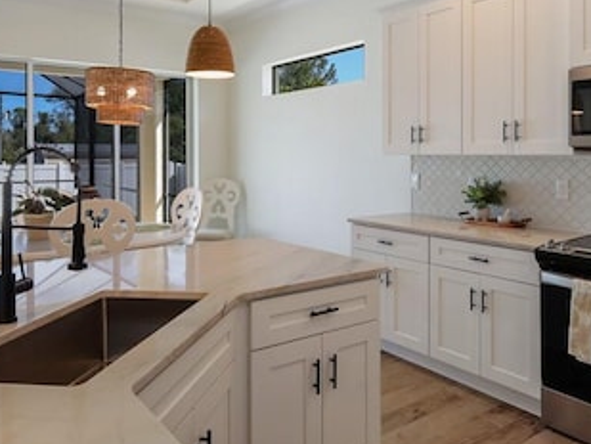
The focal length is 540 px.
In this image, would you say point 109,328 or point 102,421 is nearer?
point 102,421

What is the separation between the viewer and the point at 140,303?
195 cm

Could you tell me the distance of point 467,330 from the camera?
10.3 feet

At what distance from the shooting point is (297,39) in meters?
5.19

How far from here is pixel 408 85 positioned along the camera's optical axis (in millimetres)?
3655

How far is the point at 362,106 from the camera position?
445 cm

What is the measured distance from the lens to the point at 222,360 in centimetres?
180

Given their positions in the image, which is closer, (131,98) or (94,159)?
(131,98)

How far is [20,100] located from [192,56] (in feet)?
10.9

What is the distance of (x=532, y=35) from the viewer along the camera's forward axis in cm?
287

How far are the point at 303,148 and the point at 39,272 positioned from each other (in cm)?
334

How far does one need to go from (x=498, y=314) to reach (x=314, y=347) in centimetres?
134

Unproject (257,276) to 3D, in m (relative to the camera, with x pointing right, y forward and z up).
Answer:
(-0.14, 2.10, -0.19)

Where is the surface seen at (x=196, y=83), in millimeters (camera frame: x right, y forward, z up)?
(-1149, 6316, 1650)

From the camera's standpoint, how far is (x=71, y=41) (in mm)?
5419

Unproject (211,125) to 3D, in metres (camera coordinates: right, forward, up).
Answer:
(-0.97, 6.38, 1.16)

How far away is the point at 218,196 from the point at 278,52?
180cm

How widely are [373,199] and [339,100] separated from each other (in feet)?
3.16

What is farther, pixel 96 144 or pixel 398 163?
pixel 96 144

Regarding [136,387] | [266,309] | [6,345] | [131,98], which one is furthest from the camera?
[131,98]

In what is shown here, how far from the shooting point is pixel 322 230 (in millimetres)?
5104

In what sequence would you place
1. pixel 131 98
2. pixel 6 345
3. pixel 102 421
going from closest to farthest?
pixel 102 421, pixel 6 345, pixel 131 98

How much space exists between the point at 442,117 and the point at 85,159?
13.4 ft
